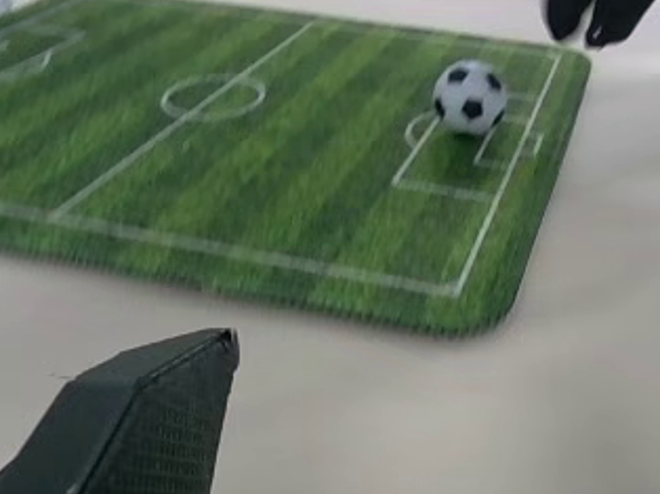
Q: How wide is the soccer ball at pixel column 469, row 89 from the gripper's point of view? Roughly is fine.
A: The soccer ball at pixel column 469, row 89 is approximately 2 cm in width.
